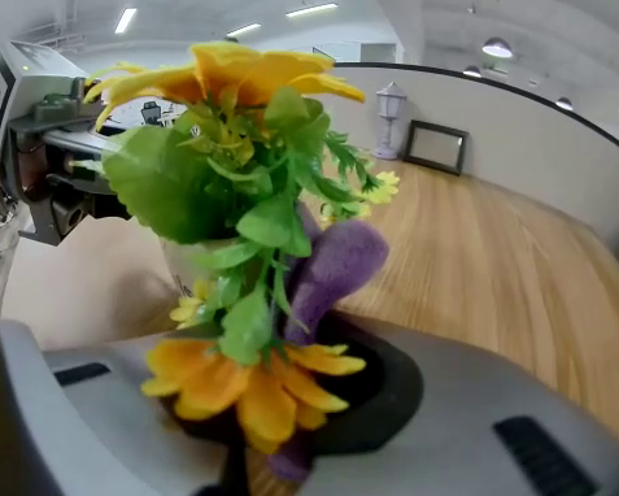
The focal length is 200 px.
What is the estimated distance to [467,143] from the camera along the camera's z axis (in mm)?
380

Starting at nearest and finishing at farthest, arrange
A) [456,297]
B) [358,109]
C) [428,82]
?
1. [456,297]
2. [428,82]
3. [358,109]

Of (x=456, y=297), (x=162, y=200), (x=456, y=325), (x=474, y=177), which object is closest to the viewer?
(x=162, y=200)

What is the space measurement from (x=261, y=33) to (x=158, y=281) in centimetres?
662.5

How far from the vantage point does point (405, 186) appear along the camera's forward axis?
339 millimetres

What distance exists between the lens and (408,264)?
195 mm

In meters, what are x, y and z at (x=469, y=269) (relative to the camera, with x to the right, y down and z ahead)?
(0.176, 0.030, 0.189)

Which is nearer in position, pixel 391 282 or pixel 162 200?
pixel 162 200

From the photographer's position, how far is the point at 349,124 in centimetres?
51.0

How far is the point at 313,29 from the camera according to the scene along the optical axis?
9.542 ft

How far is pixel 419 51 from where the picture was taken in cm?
307.2

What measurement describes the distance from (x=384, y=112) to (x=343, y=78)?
177 mm

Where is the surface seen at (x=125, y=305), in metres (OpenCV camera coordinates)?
(-0.160, 0.059, 0.132)

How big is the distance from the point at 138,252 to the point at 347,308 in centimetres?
22.7

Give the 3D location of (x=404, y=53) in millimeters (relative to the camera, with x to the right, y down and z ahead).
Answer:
(2176, -3994, 2726)

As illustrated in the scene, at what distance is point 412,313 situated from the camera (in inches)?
6.06

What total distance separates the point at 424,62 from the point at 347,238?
6782 millimetres

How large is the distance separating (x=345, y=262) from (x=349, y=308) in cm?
7.8

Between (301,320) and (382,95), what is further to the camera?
(382,95)

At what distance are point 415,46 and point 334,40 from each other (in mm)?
1985

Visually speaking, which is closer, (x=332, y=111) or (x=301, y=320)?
(x=301, y=320)

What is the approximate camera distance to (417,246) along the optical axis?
0.215 metres

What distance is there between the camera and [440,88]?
33.7 cm
